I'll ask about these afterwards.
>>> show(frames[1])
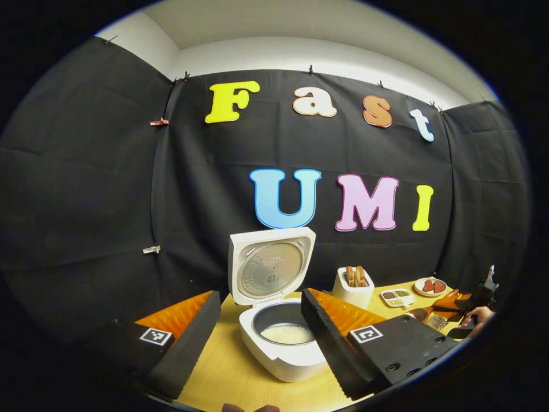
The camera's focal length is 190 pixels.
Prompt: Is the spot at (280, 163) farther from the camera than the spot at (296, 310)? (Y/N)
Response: Y.

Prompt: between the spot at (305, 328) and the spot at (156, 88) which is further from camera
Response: The spot at (156, 88), by depth.

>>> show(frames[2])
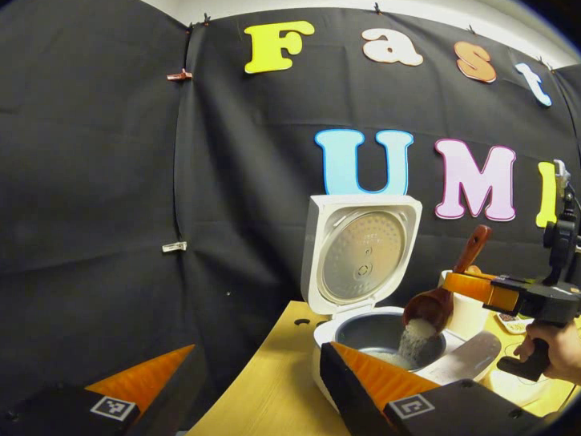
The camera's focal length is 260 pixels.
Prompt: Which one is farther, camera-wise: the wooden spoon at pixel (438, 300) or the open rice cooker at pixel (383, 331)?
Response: It would be the open rice cooker.

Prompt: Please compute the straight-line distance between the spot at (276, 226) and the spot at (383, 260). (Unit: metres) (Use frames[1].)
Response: About 0.629 m.

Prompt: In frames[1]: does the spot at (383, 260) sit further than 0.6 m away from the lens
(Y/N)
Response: Y.

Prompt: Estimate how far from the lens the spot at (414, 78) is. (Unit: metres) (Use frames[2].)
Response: About 0.742 m from the camera.

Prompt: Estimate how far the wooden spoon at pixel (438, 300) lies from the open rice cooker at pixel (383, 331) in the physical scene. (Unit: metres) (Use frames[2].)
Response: They're about 0.168 m apart.

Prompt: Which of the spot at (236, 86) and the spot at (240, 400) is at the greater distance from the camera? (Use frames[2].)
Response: It would be the spot at (236, 86).

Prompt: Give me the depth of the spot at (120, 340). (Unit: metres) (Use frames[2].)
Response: Maybe 0.568 m.

